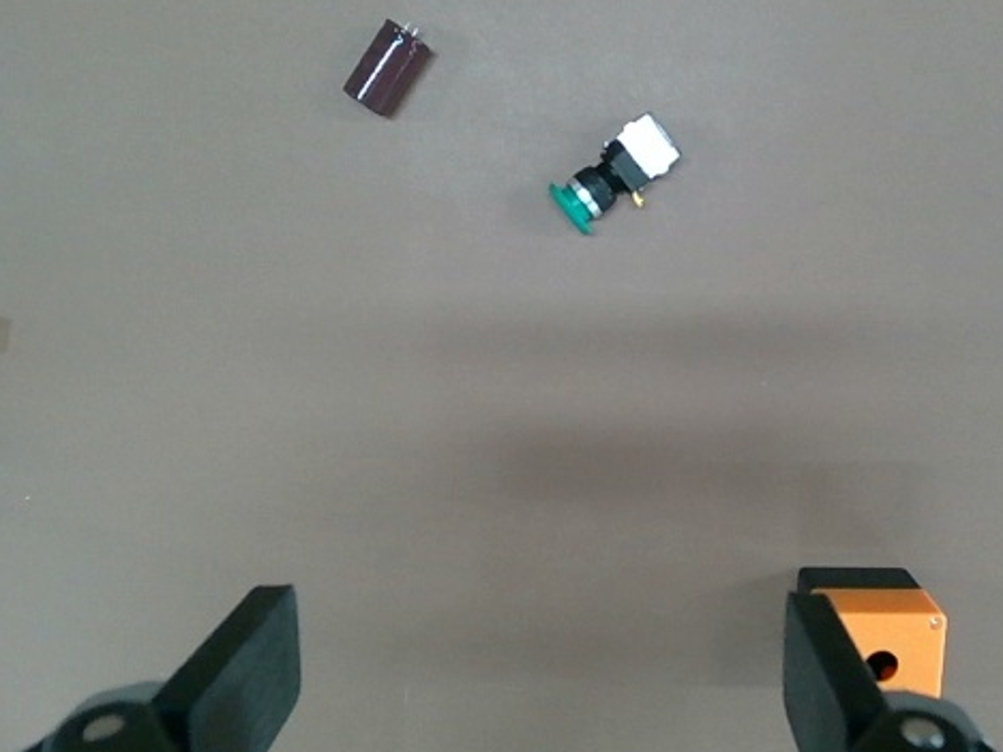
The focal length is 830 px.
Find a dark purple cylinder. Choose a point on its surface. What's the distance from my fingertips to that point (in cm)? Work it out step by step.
Where the fingertips would meet: pixel (548, 609), depth ~ 16.4 cm
Dark purple cylinder: pixel (391, 67), depth ~ 49.3 cm
Ahead = object depth - fingertip depth = 49.3 - 16.4 = 32.9 cm
Right of the fingertips ~ -11.6 cm
Down from the fingertips ~ -20.3 cm
Total distance = sqrt(ahead**2 + right**2 + down**2) = sqrt(32.9**2 + (-11.6)**2 + (-20.3)**2) = 40.4 cm
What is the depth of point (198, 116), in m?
0.519
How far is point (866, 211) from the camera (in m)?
0.529
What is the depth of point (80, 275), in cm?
53.4
